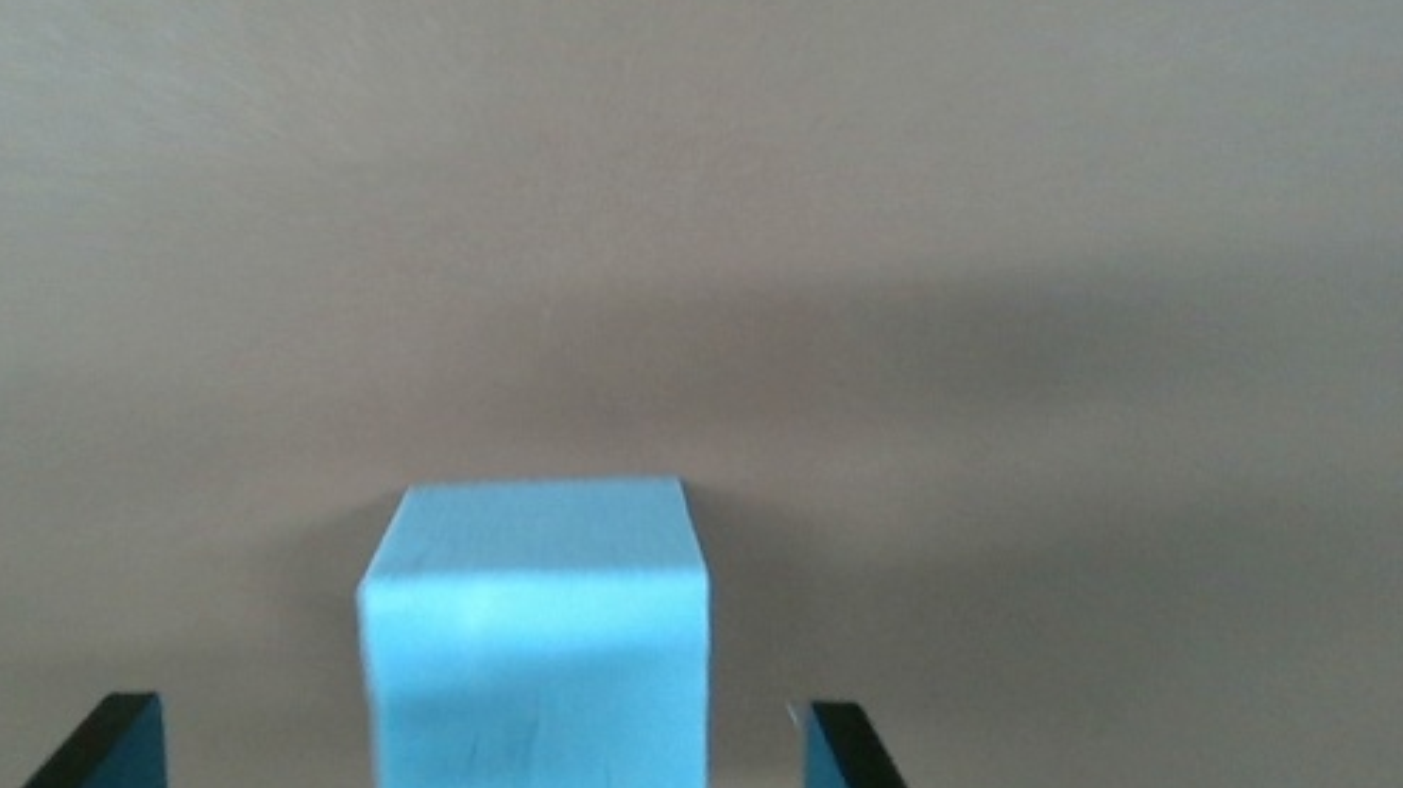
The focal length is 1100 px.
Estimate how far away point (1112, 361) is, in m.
0.243
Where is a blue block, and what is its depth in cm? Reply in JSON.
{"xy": [534, 613], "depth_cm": 16.6}
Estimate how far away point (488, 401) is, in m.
0.243
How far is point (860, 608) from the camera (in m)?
0.251
